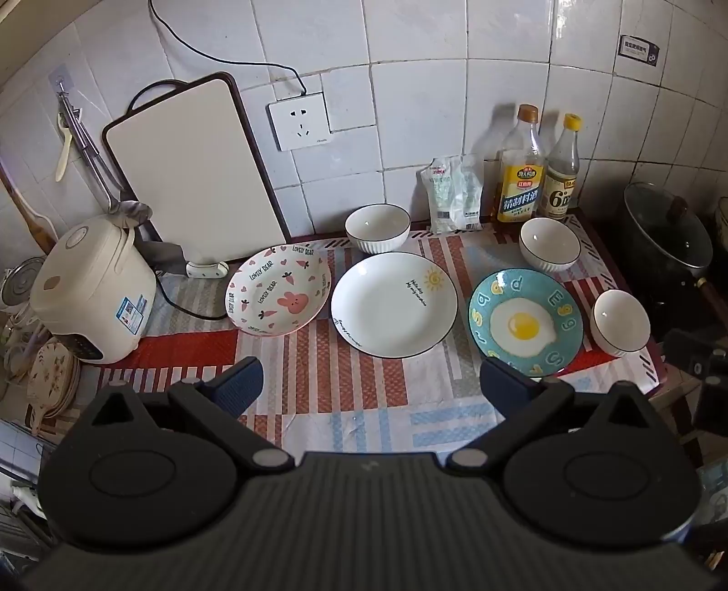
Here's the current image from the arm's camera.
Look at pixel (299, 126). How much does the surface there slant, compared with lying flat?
Roughly 90°.

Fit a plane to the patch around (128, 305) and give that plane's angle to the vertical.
Roughly 2°.

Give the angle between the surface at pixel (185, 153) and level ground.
Roughly 84°.

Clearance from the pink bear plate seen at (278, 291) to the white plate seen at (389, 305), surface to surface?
Roughly 1.8 cm.

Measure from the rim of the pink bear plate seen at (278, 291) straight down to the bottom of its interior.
Roughly 2.3 cm.

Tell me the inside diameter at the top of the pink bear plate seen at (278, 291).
Roughly 18.3 cm.

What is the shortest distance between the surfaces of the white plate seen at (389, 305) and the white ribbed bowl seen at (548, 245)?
Roughly 13.3 cm.

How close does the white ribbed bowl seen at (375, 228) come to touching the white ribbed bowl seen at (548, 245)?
Roughly 20.4 cm.

